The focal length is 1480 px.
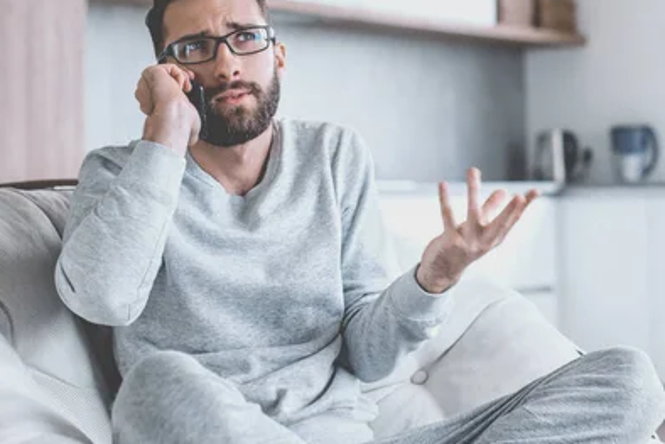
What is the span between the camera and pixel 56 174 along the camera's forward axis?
394 cm

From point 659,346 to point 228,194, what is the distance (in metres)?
3.41

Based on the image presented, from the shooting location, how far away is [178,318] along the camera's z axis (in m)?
2.20

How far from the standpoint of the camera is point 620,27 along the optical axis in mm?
5924

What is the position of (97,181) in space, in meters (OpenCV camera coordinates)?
(-0.35, -0.06, 2.21)

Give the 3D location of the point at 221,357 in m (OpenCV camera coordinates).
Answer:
(-0.16, 0.20, 2.18)

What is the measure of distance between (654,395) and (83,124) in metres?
2.30

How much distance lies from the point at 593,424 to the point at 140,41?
10.1 feet

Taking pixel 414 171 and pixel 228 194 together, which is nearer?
pixel 228 194

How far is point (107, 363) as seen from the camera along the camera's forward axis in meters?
2.36

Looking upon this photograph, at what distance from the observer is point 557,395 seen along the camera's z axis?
2.05 meters

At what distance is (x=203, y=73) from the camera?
7.60ft

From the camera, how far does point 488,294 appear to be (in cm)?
279

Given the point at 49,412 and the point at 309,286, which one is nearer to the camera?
the point at 49,412

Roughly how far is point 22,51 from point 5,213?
1661 millimetres

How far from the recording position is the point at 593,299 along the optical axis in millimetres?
5631

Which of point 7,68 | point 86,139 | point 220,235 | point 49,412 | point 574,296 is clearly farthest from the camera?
point 574,296

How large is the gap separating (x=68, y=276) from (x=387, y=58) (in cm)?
372

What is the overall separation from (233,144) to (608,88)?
3.90 m

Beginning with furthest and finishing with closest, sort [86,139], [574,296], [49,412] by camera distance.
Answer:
[574,296], [86,139], [49,412]

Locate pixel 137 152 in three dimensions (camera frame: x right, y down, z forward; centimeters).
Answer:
(-28, -10, 212)

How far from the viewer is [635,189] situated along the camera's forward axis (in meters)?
5.49

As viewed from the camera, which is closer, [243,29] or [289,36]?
[243,29]
